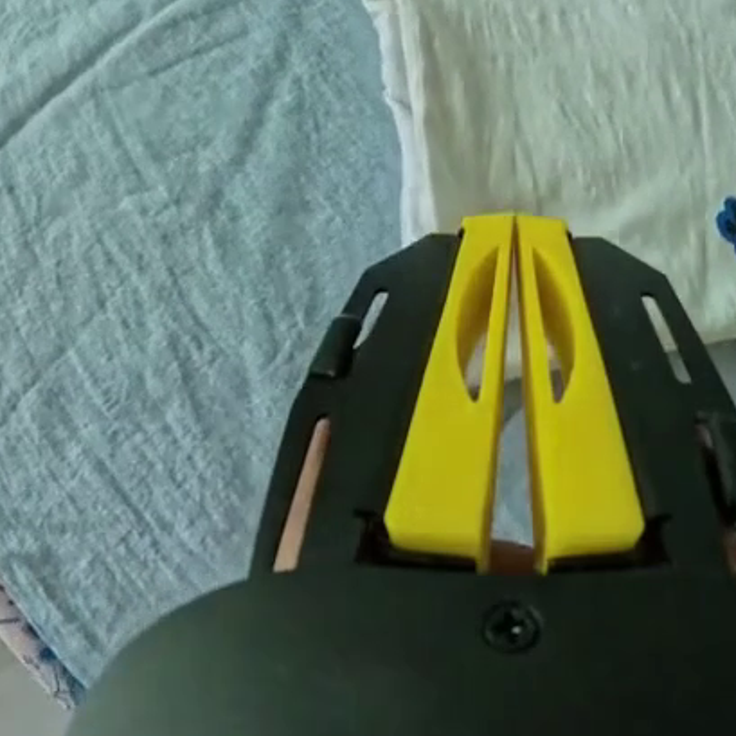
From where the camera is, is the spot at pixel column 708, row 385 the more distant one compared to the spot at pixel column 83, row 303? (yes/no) No.
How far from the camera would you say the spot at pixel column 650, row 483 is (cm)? 6.5
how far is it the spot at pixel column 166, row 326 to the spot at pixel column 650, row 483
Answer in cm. 20.0
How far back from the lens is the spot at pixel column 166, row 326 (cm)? 21.7
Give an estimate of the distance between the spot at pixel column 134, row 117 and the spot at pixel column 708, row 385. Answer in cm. 26.9
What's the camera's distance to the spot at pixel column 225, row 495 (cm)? 20.8
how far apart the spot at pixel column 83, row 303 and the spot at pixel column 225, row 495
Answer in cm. 10.5
